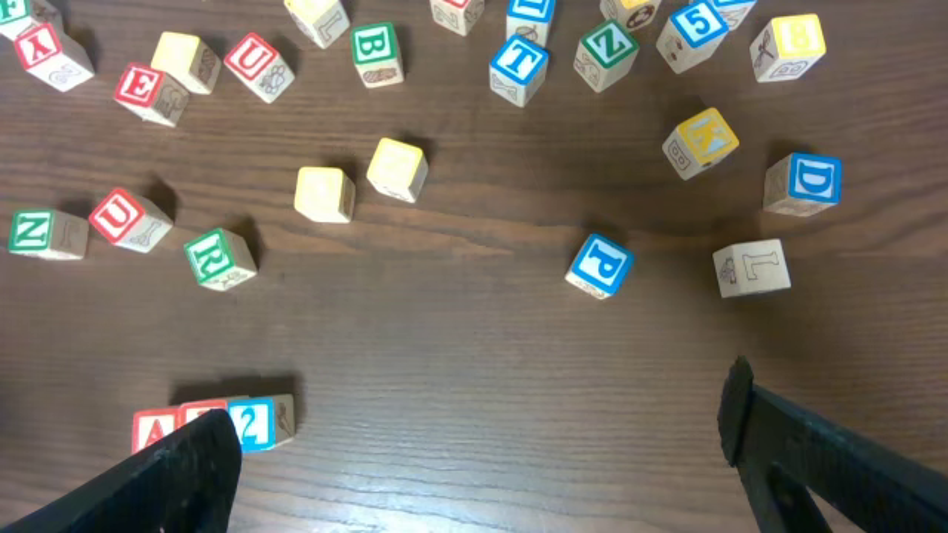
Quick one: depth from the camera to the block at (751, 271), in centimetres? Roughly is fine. About 29 centimeters.
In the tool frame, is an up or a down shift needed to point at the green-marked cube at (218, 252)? Down.
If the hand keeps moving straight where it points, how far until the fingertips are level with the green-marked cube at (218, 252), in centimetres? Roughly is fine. About 21 centimeters.
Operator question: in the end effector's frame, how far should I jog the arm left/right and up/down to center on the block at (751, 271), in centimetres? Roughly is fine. Right by 17 centimeters / down by 5 centimeters.
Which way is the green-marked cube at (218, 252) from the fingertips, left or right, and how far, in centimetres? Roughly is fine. Left by 17 centimeters.
